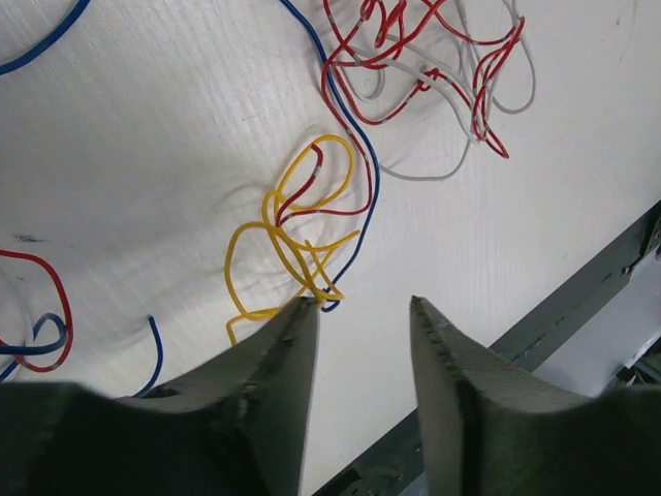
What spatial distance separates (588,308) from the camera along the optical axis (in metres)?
0.486

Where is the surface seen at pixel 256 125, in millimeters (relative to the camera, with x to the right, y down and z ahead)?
(-26, -43, 160)

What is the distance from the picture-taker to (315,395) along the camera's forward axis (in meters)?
0.265

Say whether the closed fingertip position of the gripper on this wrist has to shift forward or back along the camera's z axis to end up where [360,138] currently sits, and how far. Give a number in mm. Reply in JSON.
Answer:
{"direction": "forward", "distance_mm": 39}

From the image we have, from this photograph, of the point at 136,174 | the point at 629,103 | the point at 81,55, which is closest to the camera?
the point at 81,55

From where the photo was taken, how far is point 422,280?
0.878 feet

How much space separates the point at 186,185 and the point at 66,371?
81mm

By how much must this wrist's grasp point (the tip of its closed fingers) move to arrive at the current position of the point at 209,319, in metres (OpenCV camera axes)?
(-0.062, 0.010, 0.044)

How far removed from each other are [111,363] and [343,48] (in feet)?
0.481

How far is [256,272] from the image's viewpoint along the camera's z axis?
194mm

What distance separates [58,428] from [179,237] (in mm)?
139

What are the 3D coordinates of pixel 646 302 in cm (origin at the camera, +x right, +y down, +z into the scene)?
(49.3, 8.5, 65.5)

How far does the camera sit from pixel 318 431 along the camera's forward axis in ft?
0.945

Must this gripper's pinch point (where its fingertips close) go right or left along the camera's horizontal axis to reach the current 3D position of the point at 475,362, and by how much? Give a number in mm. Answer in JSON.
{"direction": "right", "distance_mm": 18}

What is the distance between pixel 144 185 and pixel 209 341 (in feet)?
0.257

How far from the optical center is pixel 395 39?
0.172 m

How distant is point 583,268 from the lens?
413 millimetres

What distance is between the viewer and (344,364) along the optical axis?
26.6 cm

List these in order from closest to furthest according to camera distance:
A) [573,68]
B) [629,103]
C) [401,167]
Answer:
[401,167]
[573,68]
[629,103]

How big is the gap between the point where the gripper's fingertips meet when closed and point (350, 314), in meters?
0.097

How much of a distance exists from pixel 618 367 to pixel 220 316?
85.8 cm

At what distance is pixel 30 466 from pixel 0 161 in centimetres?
12.3

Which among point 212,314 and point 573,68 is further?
point 573,68

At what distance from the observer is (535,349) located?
451 millimetres

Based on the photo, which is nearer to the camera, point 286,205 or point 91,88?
point 91,88

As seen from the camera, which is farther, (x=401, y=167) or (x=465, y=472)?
(x=401, y=167)

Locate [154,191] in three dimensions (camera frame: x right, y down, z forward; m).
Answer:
(-0.058, -0.018, 0.153)
